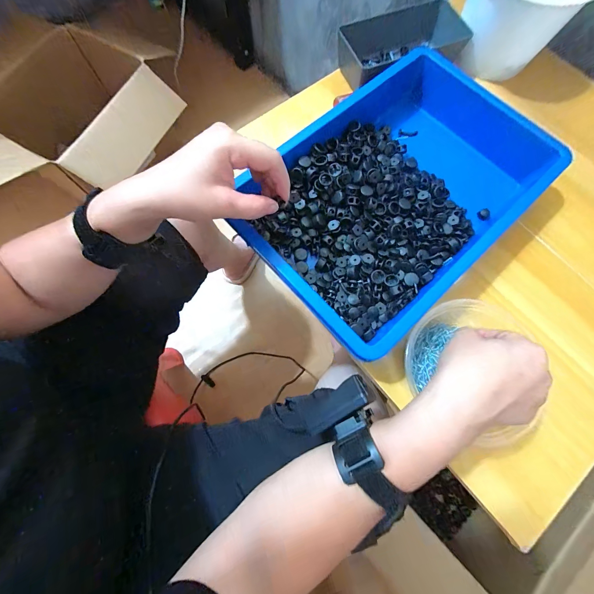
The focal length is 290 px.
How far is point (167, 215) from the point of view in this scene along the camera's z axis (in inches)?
9.59

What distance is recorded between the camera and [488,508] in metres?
0.303

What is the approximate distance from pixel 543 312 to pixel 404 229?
20.5 cm

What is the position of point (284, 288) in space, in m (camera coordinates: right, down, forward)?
(-0.035, -0.025, 0.843)

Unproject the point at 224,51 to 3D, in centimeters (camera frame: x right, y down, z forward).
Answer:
(-26.1, -87.8, 104.8)

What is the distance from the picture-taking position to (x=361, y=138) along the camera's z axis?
1.262 feet

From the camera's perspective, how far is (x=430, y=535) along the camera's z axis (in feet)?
2.354

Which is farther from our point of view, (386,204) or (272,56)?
(272,56)

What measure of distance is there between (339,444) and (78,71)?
3.715 ft

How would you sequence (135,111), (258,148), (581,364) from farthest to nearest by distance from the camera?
1. (135,111)
2. (581,364)
3. (258,148)

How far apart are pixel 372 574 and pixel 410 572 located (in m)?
0.093

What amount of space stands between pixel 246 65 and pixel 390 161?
1.035m

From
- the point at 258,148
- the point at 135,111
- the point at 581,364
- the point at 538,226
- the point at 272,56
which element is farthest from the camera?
the point at 272,56

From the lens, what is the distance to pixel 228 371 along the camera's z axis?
2.644 ft

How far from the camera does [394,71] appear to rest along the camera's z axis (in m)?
0.389

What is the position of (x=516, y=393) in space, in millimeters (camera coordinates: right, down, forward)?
(164, 72, 219)

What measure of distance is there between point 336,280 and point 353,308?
0.041 m

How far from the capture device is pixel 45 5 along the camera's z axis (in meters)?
0.644

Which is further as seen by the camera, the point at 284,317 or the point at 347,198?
the point at 284,317

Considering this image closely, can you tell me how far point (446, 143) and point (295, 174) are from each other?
0.245m

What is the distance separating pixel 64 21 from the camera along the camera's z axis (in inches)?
27.54

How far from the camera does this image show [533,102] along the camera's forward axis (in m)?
0.455

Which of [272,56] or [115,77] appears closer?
[115,77]
